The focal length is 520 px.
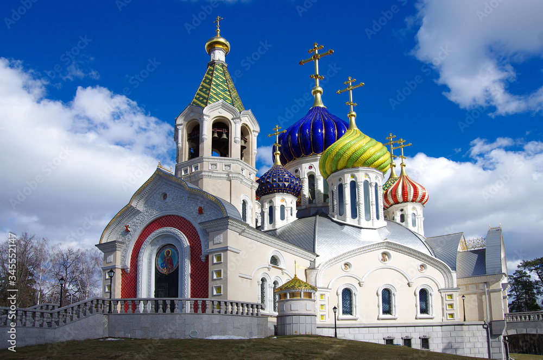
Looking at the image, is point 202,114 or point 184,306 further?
point 202,114

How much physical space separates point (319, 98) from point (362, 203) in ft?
31.2

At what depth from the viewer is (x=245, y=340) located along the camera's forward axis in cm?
1536

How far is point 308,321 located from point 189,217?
5.96m

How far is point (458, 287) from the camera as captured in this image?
24938 mm

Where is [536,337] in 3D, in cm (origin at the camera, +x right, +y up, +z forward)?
(1793, -1065, 3522)

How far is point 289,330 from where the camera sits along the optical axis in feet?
58.9

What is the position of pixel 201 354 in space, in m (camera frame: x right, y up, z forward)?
(-1.63, -4.03, 12.02)

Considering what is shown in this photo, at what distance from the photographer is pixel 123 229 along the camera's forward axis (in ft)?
72.0

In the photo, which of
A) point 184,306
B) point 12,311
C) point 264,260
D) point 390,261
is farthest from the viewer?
point 390,261

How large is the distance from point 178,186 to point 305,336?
7.87m

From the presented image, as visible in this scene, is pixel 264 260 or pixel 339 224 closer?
pixel 264 260

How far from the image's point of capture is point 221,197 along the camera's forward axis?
72.0 feet

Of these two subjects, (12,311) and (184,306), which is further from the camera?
(184,306)

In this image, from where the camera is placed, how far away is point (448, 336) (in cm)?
2303

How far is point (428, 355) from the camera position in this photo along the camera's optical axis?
15.4 m

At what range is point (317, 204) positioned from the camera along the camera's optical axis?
30.1 metres

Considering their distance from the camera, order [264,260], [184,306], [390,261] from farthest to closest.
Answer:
[390,261] → [264,260] → [184,306]

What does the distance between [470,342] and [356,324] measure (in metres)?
5.13

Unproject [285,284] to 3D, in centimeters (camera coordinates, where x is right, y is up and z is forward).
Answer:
(50, -375, 1875)

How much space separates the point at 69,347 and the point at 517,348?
106 feet

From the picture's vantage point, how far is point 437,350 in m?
22.8

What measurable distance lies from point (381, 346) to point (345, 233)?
29.6 feet
